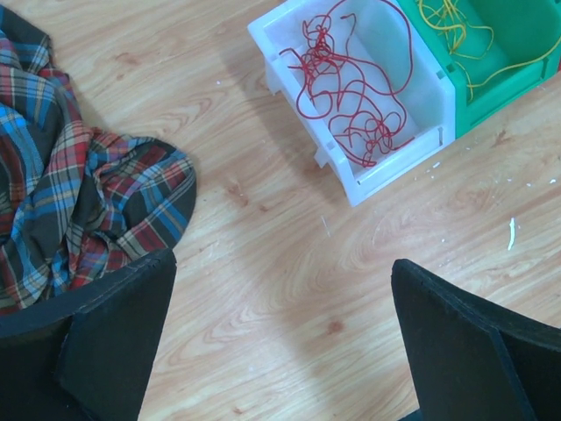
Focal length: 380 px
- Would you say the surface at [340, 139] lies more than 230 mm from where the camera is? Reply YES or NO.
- YES
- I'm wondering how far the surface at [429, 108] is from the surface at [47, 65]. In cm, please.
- 38.0 cm
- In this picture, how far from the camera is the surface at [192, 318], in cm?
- 38.6 cm
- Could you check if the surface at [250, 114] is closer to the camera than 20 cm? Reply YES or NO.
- NO
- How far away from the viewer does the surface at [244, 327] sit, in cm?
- 38.6 cm
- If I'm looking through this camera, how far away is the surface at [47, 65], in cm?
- 38.3 cm
